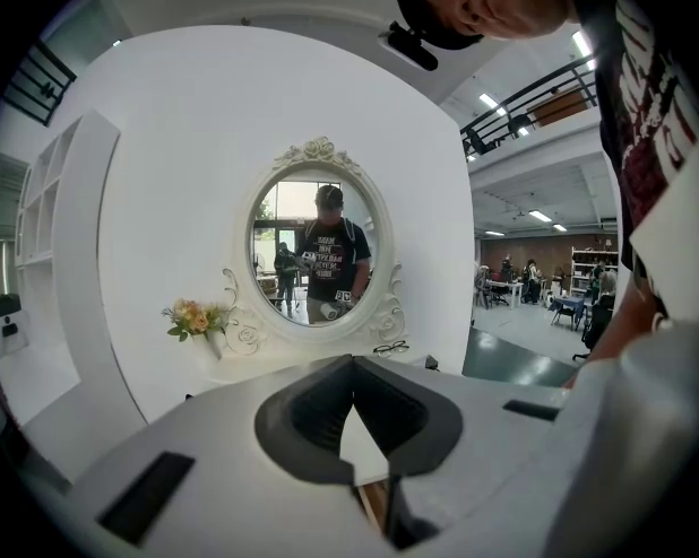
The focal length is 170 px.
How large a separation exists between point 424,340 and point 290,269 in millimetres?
641

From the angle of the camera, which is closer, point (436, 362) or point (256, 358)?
point (256, 358)

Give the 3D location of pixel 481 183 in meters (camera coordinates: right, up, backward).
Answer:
(2.285, 1.640, -2.275)

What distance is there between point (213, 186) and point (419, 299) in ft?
2.831

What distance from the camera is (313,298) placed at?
594 mm

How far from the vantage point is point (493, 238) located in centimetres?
468.5

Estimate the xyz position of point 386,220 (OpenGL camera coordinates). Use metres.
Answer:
(0.134, 0.212, -0.592)

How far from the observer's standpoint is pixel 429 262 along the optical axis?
0.678 metres

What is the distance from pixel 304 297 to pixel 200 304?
35.0cm

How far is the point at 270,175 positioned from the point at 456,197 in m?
0.816

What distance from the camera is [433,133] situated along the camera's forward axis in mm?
641

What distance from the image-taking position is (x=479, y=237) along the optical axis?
16.167 ft

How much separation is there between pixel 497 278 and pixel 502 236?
1414 mm

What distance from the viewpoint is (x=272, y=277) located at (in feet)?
1.770

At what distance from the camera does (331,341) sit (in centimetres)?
58.7

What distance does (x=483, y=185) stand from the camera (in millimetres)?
2251

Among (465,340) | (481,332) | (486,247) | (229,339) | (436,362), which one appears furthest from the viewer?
(486,247)

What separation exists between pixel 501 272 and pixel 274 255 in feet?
20.791

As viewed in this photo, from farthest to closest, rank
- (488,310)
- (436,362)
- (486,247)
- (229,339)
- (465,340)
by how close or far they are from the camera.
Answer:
(486,247)
(488,310)
(465,340)
(436,362)
(229,339)

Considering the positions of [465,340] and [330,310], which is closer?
[330,310]

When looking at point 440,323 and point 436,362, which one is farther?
point 440,323

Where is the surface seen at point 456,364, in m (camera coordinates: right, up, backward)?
(0.595, -0.481, -0.810)

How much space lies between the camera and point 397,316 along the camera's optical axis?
64.5 cm
